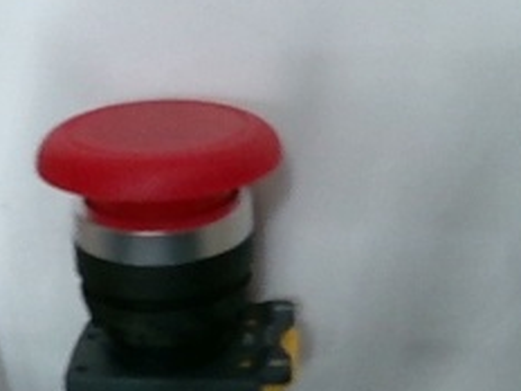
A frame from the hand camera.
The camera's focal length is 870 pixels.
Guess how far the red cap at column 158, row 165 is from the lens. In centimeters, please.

18.0 centimeters

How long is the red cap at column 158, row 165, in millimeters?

53 millimeters

